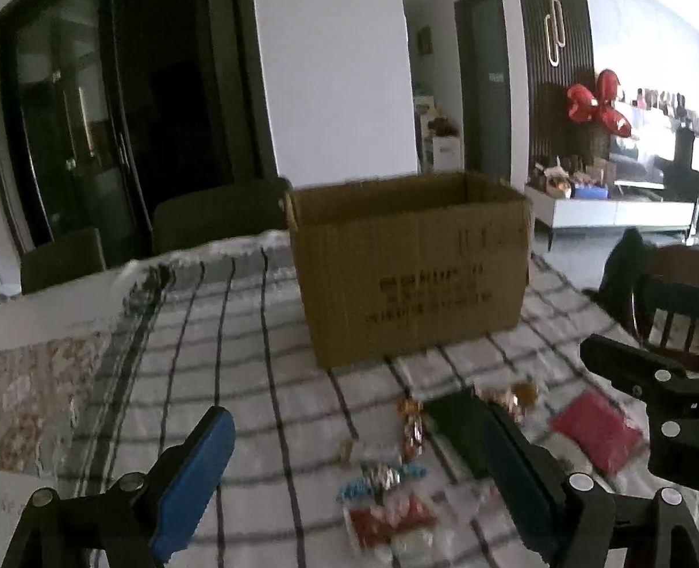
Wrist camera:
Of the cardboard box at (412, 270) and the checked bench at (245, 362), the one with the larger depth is the checked bench.
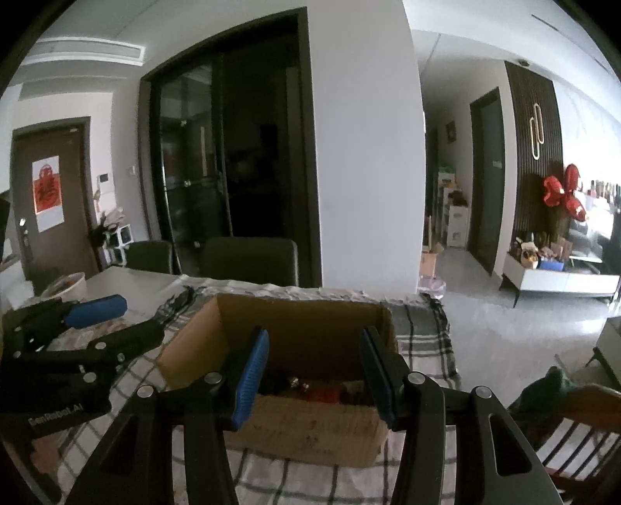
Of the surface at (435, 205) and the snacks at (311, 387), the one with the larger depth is the surface at (435, 205).
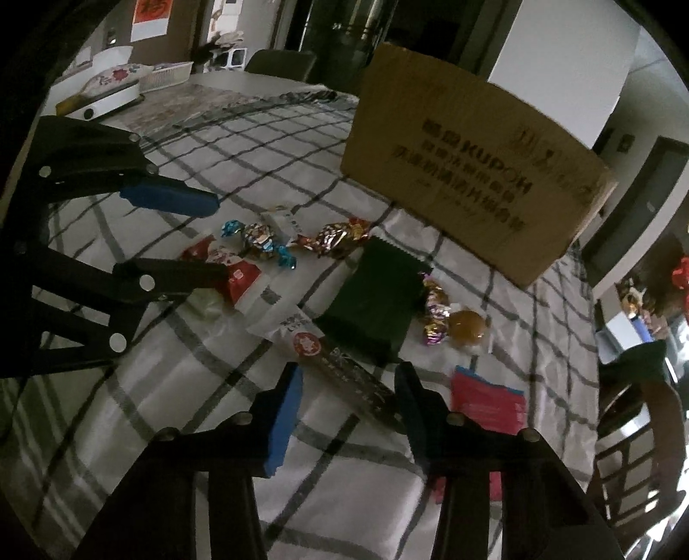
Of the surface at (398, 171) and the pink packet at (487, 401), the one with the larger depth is the surface at (398, 171).
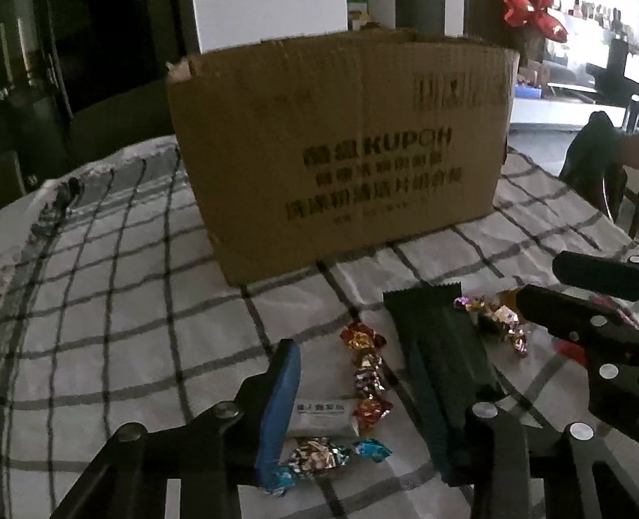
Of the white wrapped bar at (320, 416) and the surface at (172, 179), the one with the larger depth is the surface at (172, 179).
